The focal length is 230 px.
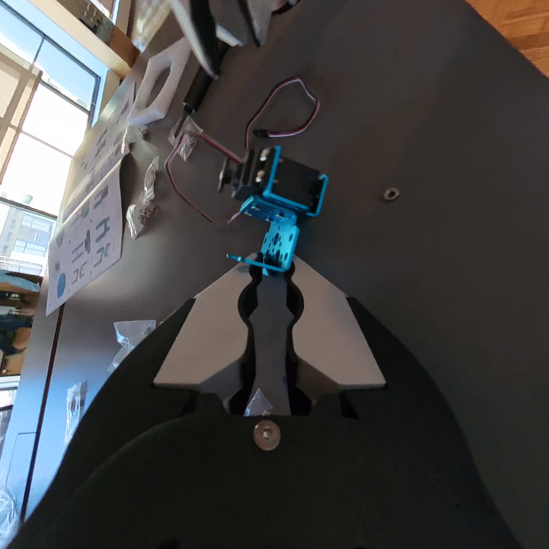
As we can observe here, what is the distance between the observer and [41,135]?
343.2 cm

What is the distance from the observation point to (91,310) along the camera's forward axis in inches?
12.83

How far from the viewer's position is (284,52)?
0.213 meters

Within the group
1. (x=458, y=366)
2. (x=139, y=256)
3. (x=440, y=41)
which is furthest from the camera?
(x=139, y=256)

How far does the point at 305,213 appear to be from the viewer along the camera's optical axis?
0.123 meters

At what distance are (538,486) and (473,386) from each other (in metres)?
0.032

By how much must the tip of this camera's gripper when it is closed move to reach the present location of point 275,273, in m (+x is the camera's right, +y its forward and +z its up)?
(0.001, 0.001, -0.014)

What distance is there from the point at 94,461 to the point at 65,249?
0.532m

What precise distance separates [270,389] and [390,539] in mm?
111

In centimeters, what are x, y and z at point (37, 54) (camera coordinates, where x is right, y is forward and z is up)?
(-387.6, 376.9, 359.5)

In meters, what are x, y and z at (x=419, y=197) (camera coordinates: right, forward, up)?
(0.076, 0.120, 0.040)

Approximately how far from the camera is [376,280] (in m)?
0.122

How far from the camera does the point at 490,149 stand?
10.8 cm

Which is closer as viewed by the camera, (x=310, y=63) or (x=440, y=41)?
(x=440, y=41)

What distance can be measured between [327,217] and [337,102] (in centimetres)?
8.9

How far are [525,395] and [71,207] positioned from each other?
0.718 meters

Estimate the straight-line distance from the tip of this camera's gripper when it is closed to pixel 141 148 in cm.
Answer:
34.9

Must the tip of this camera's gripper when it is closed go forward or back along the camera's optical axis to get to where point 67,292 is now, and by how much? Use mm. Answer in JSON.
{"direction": "forward", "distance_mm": 249}

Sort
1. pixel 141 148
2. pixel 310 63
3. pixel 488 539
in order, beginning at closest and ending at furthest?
pixel 488 539 → pixel 310 63 → pixel 141 148

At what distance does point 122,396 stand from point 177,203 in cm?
23.9

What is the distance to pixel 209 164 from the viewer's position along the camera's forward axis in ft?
0.790

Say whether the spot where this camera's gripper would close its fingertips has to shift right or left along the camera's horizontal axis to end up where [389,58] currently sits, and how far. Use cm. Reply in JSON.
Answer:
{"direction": "right", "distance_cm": 7.5}

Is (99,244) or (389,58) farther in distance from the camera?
(99,244)

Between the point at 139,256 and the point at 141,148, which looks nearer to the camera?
the point at 139,256

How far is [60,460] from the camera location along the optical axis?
0.273 meters

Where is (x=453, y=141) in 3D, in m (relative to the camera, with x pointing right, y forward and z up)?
(0.091, 0.117, 0.068)

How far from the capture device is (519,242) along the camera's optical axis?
0.095 metres
